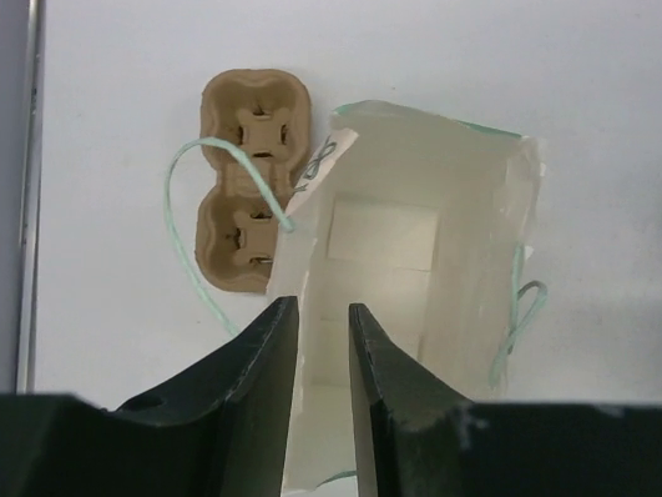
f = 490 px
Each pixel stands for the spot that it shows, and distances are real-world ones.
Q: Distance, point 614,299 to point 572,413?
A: 54.7cm
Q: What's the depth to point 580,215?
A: 51.0cm
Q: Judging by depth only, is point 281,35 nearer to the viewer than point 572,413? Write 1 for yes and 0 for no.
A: 0
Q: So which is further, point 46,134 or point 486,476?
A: Point 46,134
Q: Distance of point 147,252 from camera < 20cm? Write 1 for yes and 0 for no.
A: 0
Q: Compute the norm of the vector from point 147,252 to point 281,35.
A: 28.0cm
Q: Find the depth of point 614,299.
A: 50.2cm
